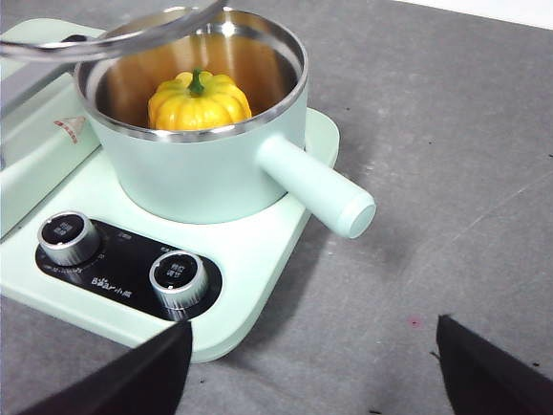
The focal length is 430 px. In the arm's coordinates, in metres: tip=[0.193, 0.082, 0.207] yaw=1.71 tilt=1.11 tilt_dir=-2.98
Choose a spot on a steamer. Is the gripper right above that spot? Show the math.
Steamer: pixel (205, 163)
Where the gripper would land: below the picture
Gap right in the picture ≈ -0.071 m
Gap up in the picture ≈ 0.155 m
Picture right, in the arm's axes = (cos(yaw), sin(yaw)) = (cos(1.71), sin(1.71)) = (-0.139, 0.990)
Picture up, in the arm's axes = (-sin(yaw), cos(yaw)) = (-0.990, -0.139)
Move = gap right × picture right + gap up × picture up = -0.071 × (-0.139, 0.990) + 0.155 × (-0.990, -0.139) = (-0.144, -0.092) m
Goal = tip + move = (0.193, 0.082) + (-0.144, -0.092) = (0.049, -0.010) m
Length of the move = √((-0.144)² + (-0.092)²) = 0.171 m
Lined up (within 0.02 m)? 0.171 ≥ 0.02, so no
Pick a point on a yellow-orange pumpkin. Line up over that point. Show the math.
Yellow-orange pumpkin: pixel (199, 100)
Where the gripper would land: below the picture
Gap right in the picture ≈ -0.090 m
Gap up in the picture ≈ 0.234 m
Picture right, in the arm's axes = (cos(yaw), sin(yaw)) = (cos(1.71), sin(1.71)) = (-0.139, 0.990)
Picture up, in the arm's axes = (-sin(yaw), cos(yaw)) = (-0.990, -0.139)
Move = gap right × picture right + gap up × picture up = -0.090 × (-0.139, 0.990) + 0.234 × (-0.990, -0.139) = (-0.219, -0.122) m
Goal = tip + move = (0.193, 0.082) + (-0.219, -0.122) = (-0.026, -0.040) m
Length of the move = √((-0.219)² + (-0.122)²) = 0.251 m
Lined up already (within 0.02 m)? 0.251 ≥ 0.02, so no
